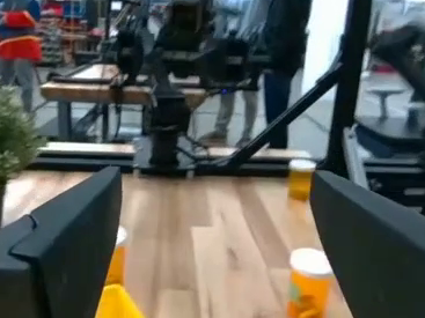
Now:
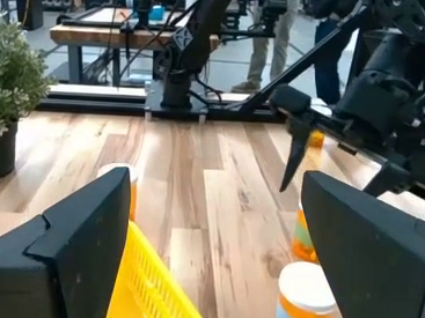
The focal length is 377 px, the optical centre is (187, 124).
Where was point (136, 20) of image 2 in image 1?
[124, 76]
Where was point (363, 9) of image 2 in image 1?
[339, 66]
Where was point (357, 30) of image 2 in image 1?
[335, 85]
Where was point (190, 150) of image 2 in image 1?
[178, 207]
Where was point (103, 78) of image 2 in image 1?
[92, 132]
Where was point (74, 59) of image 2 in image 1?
[64, 115]
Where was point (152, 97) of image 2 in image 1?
[140, 154]
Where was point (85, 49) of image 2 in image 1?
[74, 104]
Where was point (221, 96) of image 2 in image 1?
[209, 151]
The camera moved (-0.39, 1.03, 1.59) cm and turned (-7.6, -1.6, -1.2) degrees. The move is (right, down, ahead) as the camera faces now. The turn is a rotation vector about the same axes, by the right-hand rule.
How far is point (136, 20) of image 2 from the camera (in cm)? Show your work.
Match in image 1: (124, 76)
Lens distortion: small
Without the rotation = (124, 76) rotated by (7.6, 1.6, 1.2) degrees = (135, 23)
Disparity in y = 23 − 20 = 3 px, too small to triangulate
Depth ≈ 181.3 cm
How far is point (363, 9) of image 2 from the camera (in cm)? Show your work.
Match in image 1: (339, 66)
Lens distortion: small
Without the rotation = (339, 66) rotated by (7.6, 1.6, 1.2) degrees = (358, 16)
Disparity in y = 16 − 9 = 7 px, too small to triangulate
Depth ≈ 67.2 cm
